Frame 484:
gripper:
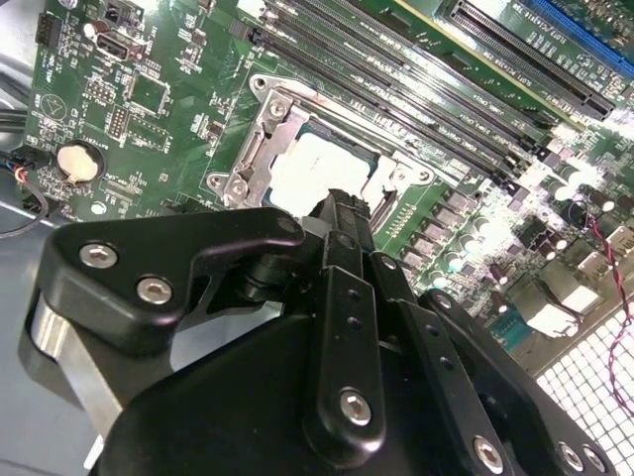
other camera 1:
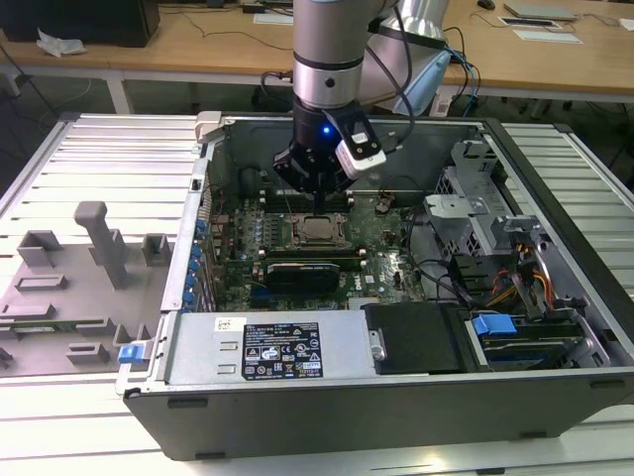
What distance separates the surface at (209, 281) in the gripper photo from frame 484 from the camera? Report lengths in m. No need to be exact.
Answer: 0.09
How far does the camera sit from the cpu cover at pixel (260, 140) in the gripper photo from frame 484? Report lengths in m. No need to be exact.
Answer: 0.19
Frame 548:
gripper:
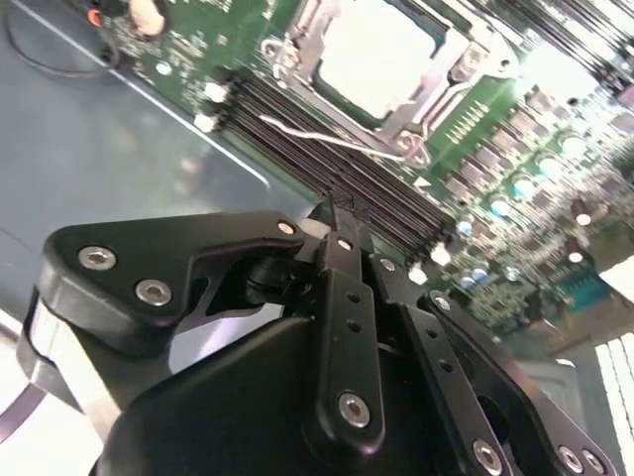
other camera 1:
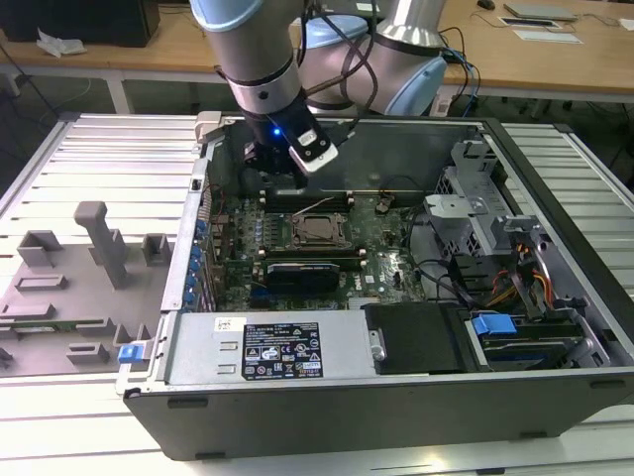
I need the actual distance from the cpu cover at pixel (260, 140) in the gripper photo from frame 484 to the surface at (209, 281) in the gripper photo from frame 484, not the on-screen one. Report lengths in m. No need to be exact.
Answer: 0.11
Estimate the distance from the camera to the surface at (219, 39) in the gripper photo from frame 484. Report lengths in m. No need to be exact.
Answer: 0.17
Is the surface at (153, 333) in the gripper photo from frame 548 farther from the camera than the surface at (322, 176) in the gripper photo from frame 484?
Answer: no
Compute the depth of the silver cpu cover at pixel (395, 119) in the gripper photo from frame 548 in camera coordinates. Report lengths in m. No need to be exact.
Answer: 0.19
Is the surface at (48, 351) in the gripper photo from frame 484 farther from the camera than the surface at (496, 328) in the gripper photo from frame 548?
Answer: no
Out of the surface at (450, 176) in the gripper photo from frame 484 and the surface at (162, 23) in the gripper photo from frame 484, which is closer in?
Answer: surface at (162, 23) in the gripper photo from frame 484
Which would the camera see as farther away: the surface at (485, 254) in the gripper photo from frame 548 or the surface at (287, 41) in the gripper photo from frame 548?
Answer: surface at (485, 254) in the gripper photo from frame 548
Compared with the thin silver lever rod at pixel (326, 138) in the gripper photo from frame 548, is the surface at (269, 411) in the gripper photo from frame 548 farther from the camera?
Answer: no
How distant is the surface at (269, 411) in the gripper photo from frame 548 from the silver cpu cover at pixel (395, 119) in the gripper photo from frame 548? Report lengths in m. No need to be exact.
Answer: 0.16
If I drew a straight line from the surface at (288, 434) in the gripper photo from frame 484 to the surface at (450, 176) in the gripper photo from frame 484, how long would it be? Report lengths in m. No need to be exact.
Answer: 0.17
